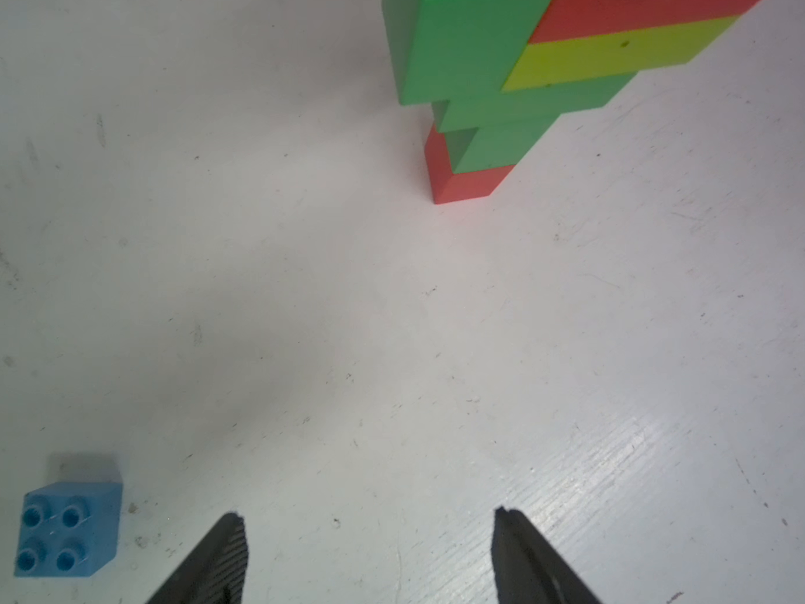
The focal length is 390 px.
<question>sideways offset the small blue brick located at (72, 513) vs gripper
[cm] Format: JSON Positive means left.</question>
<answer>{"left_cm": 13.0}</answer>
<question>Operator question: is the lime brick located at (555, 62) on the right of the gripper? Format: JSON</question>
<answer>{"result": true}</answer>
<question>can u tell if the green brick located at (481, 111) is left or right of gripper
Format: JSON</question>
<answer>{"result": "right"}</answer>
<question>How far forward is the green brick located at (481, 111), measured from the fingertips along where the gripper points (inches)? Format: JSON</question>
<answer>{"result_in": 3.2}</answer>
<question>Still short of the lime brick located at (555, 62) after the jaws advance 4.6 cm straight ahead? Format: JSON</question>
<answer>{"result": true}</answer>
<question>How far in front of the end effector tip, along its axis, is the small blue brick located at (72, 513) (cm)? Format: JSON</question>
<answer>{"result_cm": 5.1}</answer>
